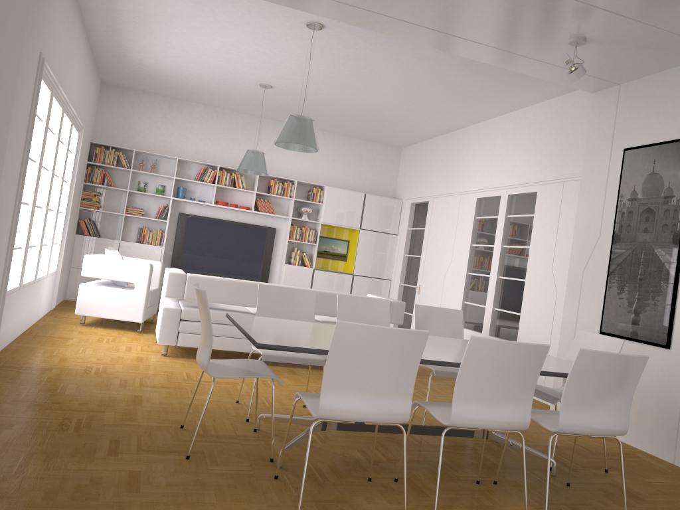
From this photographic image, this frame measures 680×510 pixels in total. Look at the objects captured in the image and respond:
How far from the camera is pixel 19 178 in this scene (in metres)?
4.77

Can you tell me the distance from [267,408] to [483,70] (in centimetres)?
427

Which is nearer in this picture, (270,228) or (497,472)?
(497,472)

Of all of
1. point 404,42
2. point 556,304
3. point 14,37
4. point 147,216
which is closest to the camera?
point 14,37

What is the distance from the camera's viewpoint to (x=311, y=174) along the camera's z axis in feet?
34.9

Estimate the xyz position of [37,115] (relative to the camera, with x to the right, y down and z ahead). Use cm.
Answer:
(-272, -115, 530)

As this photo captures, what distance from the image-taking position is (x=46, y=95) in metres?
5.54

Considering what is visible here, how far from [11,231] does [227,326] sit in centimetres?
219

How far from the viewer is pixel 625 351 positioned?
5.25 meters

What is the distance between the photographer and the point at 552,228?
22.0ft

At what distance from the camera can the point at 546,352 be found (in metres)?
3.05

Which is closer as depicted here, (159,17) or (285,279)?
(159,17)

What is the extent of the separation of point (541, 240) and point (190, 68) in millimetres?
5096

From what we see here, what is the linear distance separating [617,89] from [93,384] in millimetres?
5462

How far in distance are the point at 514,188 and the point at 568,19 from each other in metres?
3.14

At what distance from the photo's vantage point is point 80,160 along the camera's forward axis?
843cm

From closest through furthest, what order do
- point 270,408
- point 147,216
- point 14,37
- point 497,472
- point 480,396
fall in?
point 480,396, point 14,37, point 497,472, point 270,408, point 147,216

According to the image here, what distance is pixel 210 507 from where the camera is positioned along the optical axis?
2.68 m

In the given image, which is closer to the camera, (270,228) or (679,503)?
(679,503)

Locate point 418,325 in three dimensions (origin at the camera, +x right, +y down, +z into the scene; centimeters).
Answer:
(67, 71, 500)

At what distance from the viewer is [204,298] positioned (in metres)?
3.30

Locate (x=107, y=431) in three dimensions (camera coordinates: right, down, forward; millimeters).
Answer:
(-1372, 1116, 3470)

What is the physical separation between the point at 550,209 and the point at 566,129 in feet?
3.05
